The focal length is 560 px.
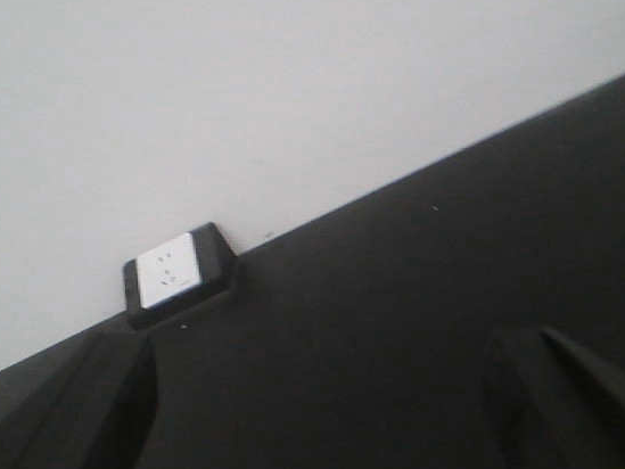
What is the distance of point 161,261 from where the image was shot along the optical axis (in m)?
0.755

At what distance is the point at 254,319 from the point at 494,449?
32.6 cm

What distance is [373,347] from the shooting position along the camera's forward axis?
497 mm

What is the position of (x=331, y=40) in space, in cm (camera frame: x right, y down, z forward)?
(2.3, -23.2, 66.8)

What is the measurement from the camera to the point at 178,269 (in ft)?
2.428

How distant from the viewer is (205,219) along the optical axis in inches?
30.20

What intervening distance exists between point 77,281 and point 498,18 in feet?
2.139

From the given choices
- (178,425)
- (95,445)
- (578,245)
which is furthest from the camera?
(178,425)

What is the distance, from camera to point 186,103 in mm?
693

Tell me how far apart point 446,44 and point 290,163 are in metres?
0.243

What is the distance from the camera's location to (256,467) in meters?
0.450

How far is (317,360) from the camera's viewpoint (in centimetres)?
52.1

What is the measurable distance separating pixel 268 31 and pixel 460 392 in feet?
1.514

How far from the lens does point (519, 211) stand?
0.559m

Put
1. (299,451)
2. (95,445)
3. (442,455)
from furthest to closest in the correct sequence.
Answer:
(299,451), (442,455), (95,445)

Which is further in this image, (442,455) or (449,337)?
(449,337)

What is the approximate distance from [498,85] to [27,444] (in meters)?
0.711

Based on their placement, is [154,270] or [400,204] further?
[154,270]

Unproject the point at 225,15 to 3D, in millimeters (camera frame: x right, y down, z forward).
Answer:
(-100, -255, 650)

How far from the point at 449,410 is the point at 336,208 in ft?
1.326

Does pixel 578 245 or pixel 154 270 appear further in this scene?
pixel 154 270

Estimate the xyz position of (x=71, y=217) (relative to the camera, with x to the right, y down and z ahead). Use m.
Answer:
(-0.320, -0.022, 0.754)

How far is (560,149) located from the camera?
62.0 cm
